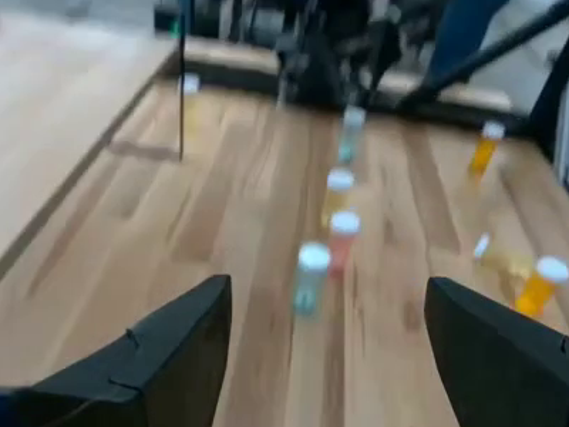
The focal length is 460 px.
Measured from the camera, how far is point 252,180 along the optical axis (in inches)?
22.11

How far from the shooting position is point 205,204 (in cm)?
51.5

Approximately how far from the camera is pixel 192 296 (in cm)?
9.0

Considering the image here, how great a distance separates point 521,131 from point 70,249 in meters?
0.679

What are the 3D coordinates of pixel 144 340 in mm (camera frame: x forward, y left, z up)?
(71, 22, -20)

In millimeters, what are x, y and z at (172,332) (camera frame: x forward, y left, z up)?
(74, 18, -19)

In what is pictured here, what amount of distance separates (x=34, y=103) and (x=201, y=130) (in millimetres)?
296

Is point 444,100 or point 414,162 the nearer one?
point 414,162

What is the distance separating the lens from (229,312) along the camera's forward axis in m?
0.100

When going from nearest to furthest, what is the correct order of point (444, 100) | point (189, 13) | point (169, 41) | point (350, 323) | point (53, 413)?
point (53, 413)
point (350, 323)
point (169, 41)
point (444, 100)
point (189, 13)

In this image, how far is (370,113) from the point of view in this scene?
29.19 inches

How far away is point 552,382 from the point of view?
0.063 meters

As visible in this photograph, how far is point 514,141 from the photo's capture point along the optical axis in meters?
0.730

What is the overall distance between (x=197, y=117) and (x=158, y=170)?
0.462 feet

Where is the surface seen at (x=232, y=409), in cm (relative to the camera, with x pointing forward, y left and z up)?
(34.2, 3.9, -14.6)

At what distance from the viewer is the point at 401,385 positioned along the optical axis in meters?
0.374

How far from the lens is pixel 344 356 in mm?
387

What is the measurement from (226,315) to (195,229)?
0.392m

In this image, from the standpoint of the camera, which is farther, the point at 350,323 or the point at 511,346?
the point at 350,323

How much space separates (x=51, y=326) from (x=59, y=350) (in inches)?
0.98

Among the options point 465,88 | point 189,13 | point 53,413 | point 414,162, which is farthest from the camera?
point 189,13

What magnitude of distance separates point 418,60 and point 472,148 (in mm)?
218

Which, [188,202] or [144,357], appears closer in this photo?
[144,357]
